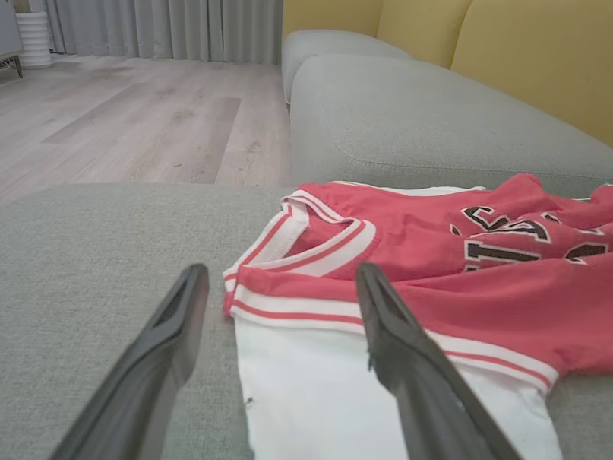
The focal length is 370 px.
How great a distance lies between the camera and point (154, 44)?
320.8 centimetres

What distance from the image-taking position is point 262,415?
6.13 inches

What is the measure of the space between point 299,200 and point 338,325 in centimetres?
14.2

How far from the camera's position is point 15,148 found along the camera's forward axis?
4.328ft

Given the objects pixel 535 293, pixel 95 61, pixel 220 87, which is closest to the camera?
pixel 535 293

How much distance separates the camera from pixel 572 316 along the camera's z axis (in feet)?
0.70

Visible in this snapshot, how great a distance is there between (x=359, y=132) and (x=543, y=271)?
45.8cm

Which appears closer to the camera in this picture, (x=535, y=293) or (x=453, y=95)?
(x=535, y=293)

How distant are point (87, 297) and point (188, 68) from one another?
3.11 meters

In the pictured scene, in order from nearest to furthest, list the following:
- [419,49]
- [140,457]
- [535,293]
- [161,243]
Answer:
[140,457], [535,293], [161,243], [419,49]

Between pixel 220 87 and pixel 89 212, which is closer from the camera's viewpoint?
pixel 89 212

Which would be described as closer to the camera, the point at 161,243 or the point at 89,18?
the point at 161,243

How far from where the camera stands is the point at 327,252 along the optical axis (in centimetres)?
23.7

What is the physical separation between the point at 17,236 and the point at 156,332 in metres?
0.28

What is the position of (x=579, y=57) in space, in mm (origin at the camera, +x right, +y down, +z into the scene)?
(624, -395, 884)

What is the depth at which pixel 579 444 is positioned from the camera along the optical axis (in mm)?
158

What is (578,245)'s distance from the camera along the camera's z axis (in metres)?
0.25

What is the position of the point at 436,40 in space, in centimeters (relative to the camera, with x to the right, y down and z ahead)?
(54.6, -79.7, 162.1)

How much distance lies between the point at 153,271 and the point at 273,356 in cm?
10.9

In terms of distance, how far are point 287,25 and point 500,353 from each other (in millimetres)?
2980

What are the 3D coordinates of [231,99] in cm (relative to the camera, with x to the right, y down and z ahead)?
(-43.4, -75.0, 214.9)

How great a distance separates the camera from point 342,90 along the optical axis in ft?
2.88

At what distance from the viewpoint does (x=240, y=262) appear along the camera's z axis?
0.23 m
